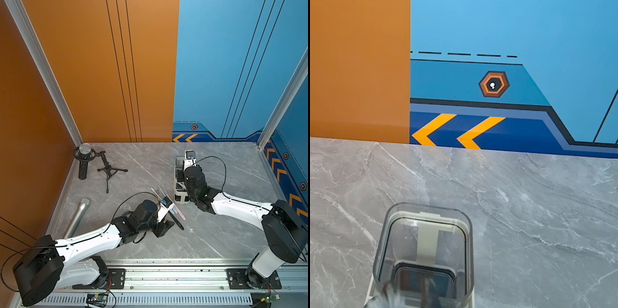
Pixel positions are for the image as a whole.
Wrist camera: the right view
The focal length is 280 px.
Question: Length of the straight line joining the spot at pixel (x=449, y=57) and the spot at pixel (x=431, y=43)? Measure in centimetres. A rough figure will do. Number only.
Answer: 3

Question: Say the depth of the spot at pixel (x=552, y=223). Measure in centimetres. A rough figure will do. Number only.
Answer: 41

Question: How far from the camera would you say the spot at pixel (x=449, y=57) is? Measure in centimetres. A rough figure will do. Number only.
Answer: 42

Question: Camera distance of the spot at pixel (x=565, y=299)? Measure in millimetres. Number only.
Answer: 340

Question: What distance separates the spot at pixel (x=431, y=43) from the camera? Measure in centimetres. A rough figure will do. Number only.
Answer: 41

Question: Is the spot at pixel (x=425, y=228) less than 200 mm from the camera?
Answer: No.

